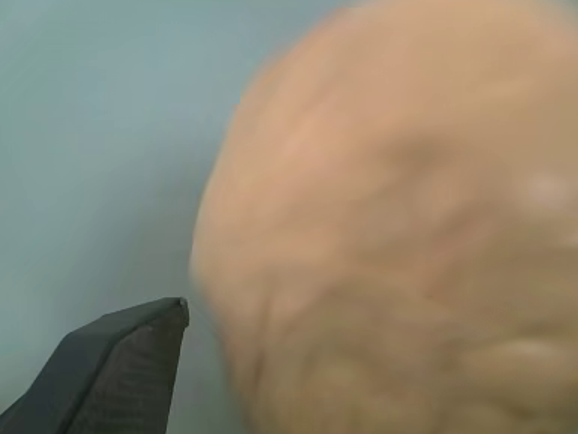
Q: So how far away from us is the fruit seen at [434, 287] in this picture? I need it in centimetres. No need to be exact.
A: 7 cm.
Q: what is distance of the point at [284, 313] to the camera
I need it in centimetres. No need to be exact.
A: That's 7 cm.
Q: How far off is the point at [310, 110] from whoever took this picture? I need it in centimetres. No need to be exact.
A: That's 7 cm.
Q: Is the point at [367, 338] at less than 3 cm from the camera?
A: nope
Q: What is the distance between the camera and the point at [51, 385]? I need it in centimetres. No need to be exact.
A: Maybe 7 cm.
